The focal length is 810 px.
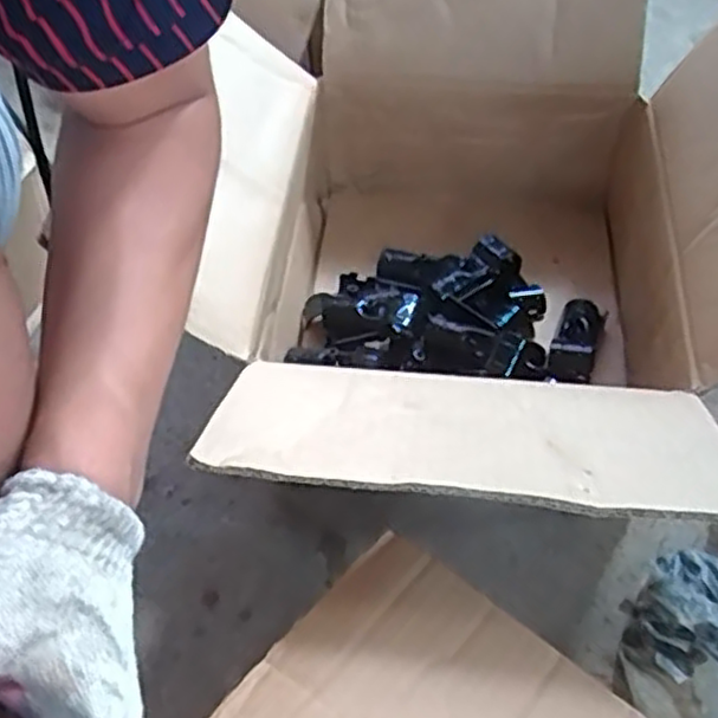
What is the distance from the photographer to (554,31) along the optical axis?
673 millimetres

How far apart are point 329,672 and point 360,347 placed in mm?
314

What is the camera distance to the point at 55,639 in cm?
27.6

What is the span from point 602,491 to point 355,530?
24.2cm

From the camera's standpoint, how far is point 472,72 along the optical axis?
27.24 inches

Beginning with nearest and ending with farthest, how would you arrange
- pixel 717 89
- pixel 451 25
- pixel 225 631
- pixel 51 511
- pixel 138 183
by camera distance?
1. pixel 51 511
2. pixel 138 183
3. pixel 225 631
4. pixel 717 89
5. pixel 451 25

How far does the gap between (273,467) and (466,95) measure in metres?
0.45

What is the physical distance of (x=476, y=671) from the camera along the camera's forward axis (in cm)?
37.9

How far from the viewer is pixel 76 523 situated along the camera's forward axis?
309mm

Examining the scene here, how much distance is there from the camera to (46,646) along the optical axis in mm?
274

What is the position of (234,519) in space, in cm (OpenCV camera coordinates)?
(-8.8, 11.5, 57.9)

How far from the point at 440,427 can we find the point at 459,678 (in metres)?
0.12

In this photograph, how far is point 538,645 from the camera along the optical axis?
389mm

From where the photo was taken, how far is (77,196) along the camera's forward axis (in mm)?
379

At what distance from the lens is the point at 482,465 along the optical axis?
1.232 feet

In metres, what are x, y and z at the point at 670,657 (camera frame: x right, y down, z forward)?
(0.193, 0.184, 0.491)

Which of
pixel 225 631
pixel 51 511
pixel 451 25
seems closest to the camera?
pixel 51 511

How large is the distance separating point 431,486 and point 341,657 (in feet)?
0.31

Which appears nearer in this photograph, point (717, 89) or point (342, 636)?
point (342, 636)

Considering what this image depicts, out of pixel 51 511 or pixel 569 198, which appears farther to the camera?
pixel 569 198

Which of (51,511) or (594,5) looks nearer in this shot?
(51,511)

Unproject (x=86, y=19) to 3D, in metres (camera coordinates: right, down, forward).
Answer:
(-0.094, -0.117, 0.284)

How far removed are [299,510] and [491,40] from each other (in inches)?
16.69
